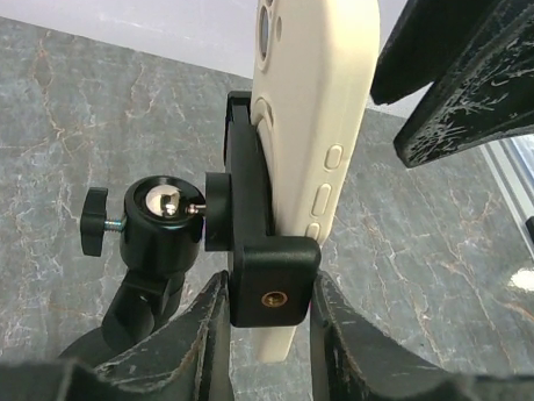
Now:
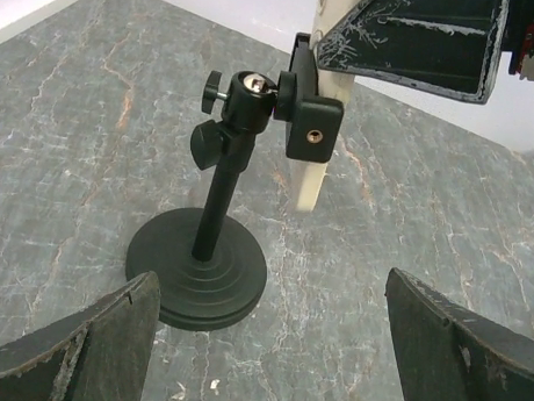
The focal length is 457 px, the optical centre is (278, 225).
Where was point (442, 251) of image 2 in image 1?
[388, 281]
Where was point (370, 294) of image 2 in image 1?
hidden
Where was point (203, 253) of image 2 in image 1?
out of view
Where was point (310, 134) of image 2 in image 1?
moved
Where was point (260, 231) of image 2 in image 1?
hidden
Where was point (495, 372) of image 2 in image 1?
on the gripper
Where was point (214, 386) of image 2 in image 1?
out of view
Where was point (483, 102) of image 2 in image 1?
moved
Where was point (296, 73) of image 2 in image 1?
moved
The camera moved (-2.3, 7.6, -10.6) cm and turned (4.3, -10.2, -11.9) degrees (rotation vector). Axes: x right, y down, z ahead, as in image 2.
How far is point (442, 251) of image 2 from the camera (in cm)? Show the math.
In image 1: (388, 281)
Lens distortion: small
Corrected for the turn = (388, 281) rotated by (-4.3, 10.2, 11.9) degrees = (462, 353)
Disparity in y = 353 - 251 = 102 px
Pixels from centre = 353 - 225 = 128 px
Depth = (focal length · move down - pixels from centre · move ahead) / disparity = (457 · 7.6 - 128 · (-10.6)) / 102 = (3473.2 - (-1356.8)) / 102 = 4830 / 102 = 47.4 cm
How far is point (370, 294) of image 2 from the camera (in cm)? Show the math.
In image 1: hidden, so can't triangulate
Depth by eye ≈ 41.0 cm
